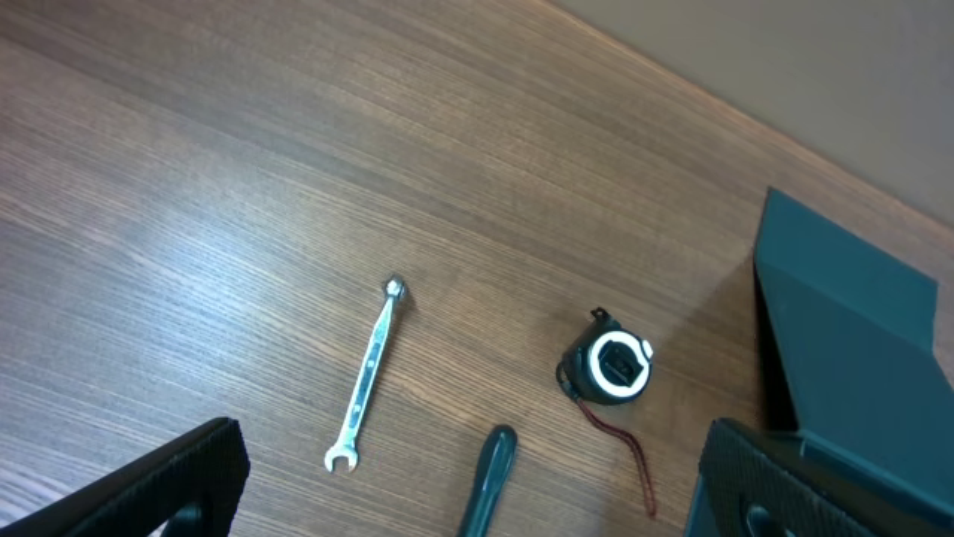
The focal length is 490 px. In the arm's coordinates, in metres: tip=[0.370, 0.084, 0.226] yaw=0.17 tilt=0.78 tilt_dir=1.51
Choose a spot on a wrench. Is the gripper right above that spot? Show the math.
Wrench: pixel (343, 449)
Going straight down, the gripper lands at: (392, 424)
Error right in the image ≈ -0.030 m
Error up in the image ≈ -0.015 m
Image right, in the arm's axes = (cos(yaw), sin(yaw)) = (cos(0.17), sin(0.17)) = (0.986, 0.169)
Image up, in the arm's axes = (-sin(yaw), cos(yaw)) = (-0.169, 0.986)
Move = error right × image right + error up × image up = -0.030 × (0.986, 0.169) + (-0.015) × (-0.169, 0.986) = (-0.027, -0.020) m
New position = tip + move = (0.370, 0.084) + (-0.027, -0.020) = (0.343, 0.064) m
Length of the move = √((-0.027)² + (-0.020)²) = 0.034 m
Lined up (within 0.02 m)? 0.034 ≥ 0.02, so no
